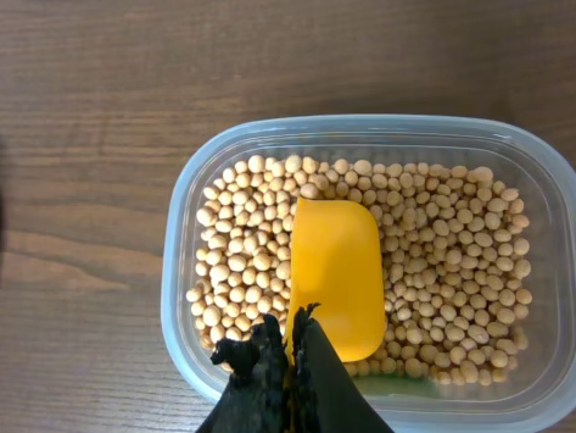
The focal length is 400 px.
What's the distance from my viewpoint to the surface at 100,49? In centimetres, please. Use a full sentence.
The depth of the surface at 100,49 is 26.5 cm.
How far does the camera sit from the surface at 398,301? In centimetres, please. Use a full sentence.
The camera depth at the surface at 398,301 is 17.7 cm.
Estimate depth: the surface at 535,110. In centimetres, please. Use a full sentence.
Along the camera's viewing axis, the surface at 535,110 is 22.5 cm out.
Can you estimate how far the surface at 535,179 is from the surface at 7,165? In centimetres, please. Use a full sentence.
The distance from the surface at 7,165 to the surface at 535,179 is 30.3 cm.
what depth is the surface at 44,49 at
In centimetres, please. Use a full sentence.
The surface at 44,49 lies at roughly 27.0 cm from the camera.
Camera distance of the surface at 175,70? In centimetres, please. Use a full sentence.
Measured from the camera, the surface at 175,70 is 25.5 cm away.
